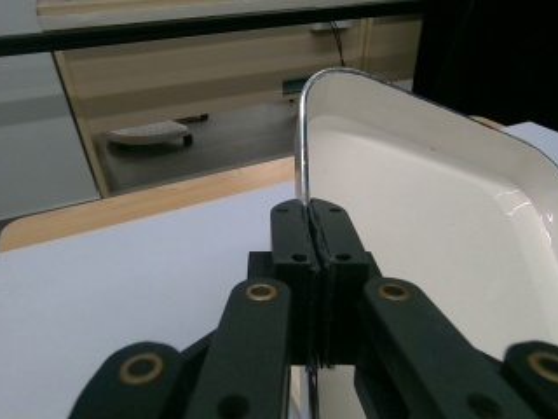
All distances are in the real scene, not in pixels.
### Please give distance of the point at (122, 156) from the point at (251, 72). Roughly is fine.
0.8 m

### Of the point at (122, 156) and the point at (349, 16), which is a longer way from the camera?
The point at (122, 156)

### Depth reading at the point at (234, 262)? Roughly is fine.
0.4 m

